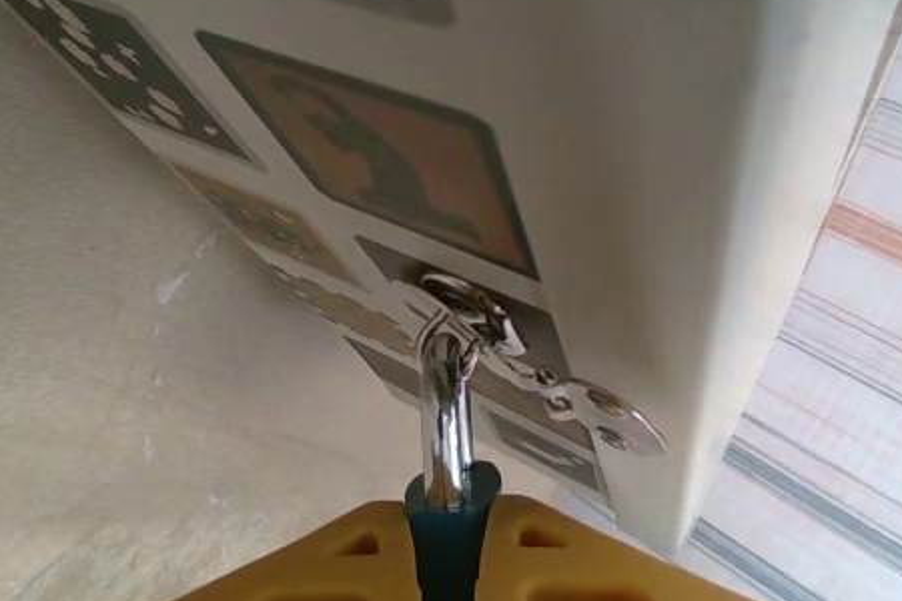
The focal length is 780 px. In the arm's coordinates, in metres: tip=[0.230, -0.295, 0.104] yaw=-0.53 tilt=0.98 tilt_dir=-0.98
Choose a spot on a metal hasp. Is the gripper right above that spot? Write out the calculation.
Metal hasp: at (608, 415)
Where the gripper would land: (26, 226)
Error right in the picture ≈ 0.025 m
Error up in the picture ≈ 0.003 m
Picture right, in the arm's axes = (cos(yaw), sin(yaw)) = (cos(-0.53), sin(-0.53)) = (0.863, -0.506)
Picture up, in the arm's axes = (-sin(yaw), cos(yaw)) = (0.506, 0.863)
Move = error right × picture right + error up × picture up = 0.025 × (0.863, -0.506) + 0.003 × (0.506, 0.863) = (0.023, -0.010) m
Goal = tip + move = (0.230, -0.295) + (0.023, -0.010) = (0.253, -0.305) m
Distance to move = √(0.023² + (-0.010)²) = 0.025 m
Lined up (within 0.02 m)? 0.025 ≥ 0.02, so no
